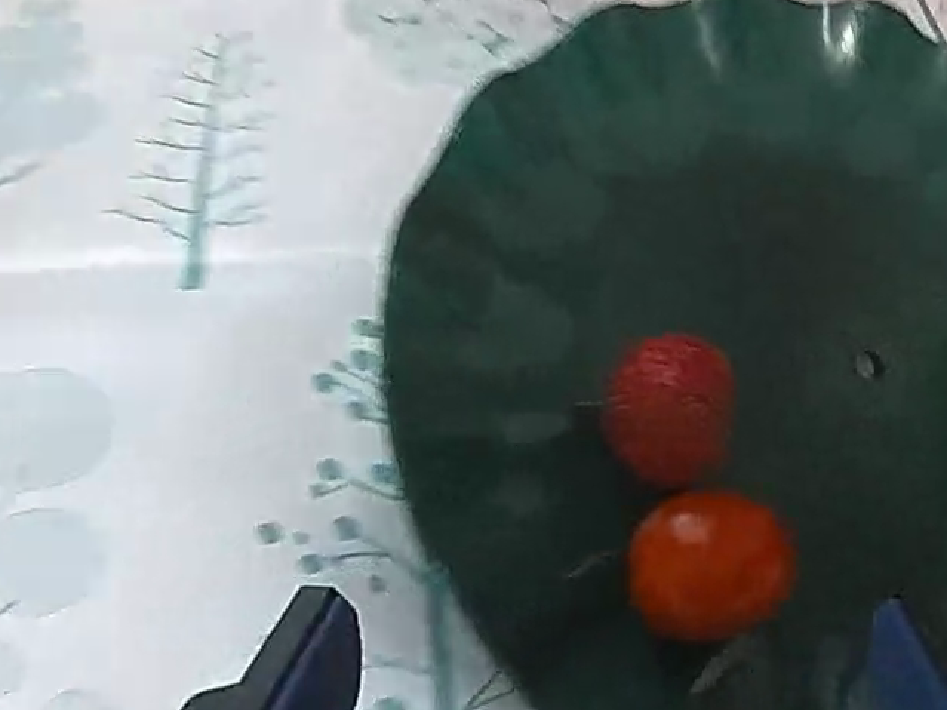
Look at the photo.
Operator: To get the dark green scalloped plate located at [759, 199] to the red tomato located at [707, 562], which way does it have to go in the frame: down or up?
Robot: down
Operator: If the fingers spread to 0.06 m, is the red lychee too wide for them? (Y/N)
Robot: N
Operator: Would the red tomato located at [707, 562] turn out narrow enough for fingers spreading to 0.02 m? (Y/N)
Robot: N
